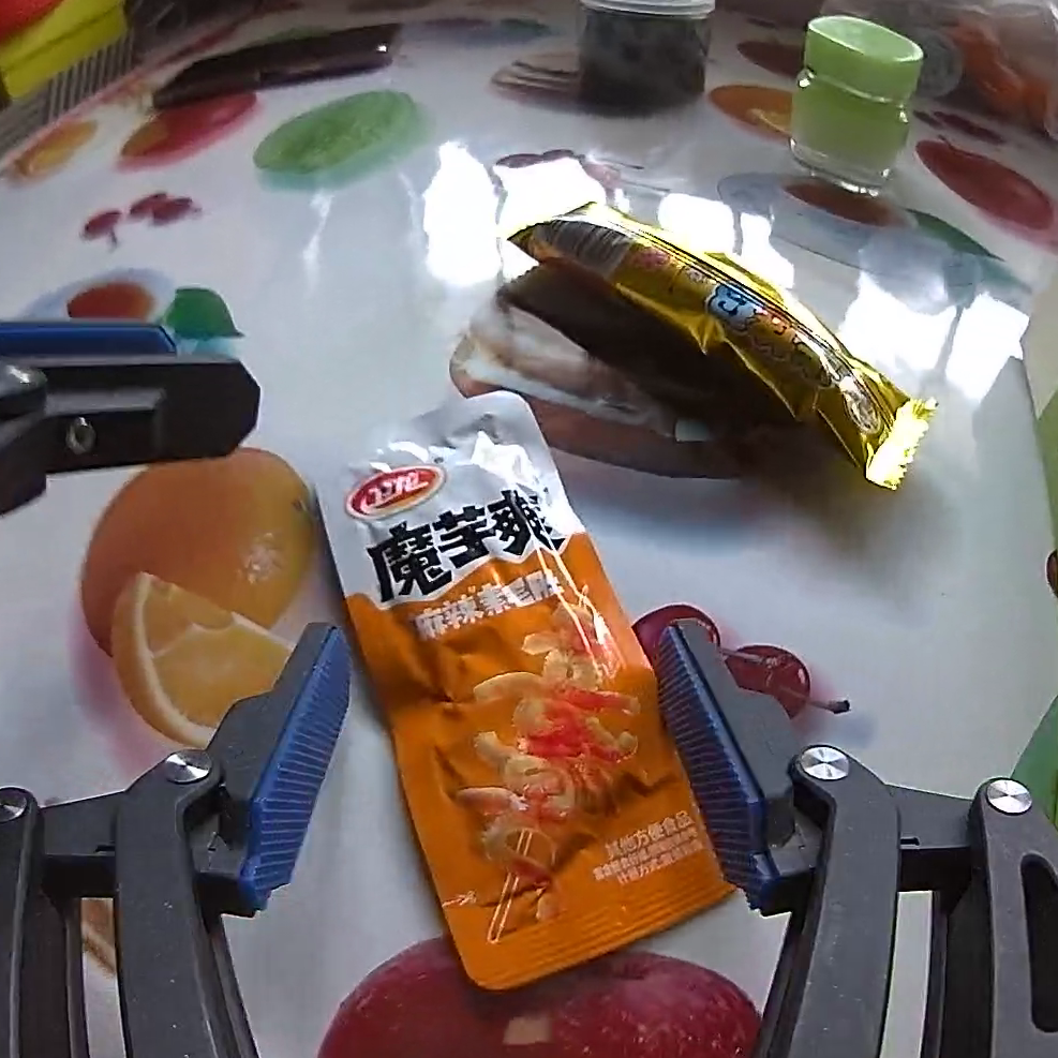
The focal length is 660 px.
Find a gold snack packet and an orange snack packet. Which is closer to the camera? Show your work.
Gold snack packet: at (705, 302), depth ~ 15.4 cm
Orange snack packet: at (563, 839), depth ~ 10.0 cm
Compare the depths: 10.0 < 15.4
Closer: orange snack packet
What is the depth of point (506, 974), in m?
0.086
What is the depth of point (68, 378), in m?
0.086
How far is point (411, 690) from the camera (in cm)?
11.9
